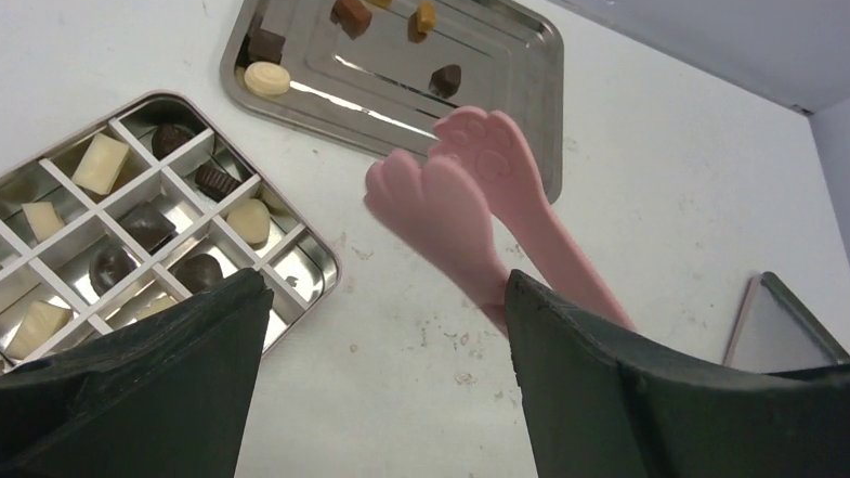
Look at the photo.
- In the camera's view, which way, left or right, should the brown chunk located at x=354, y=16 be pushed to move it away from the gripper?
= left
- Which edge of the image, left or right, is the brown chunk located at x=354, y=16 closer to than the gripper is?
= left
- Which side of the frame should the arm head for if it wants to avoid the dark chunk located at x=264, y=47: right or left?
= right
- Which side edge, left or right, could the dark chunk located at x=264, y=47 reach only after the longer sideways trip?
= right
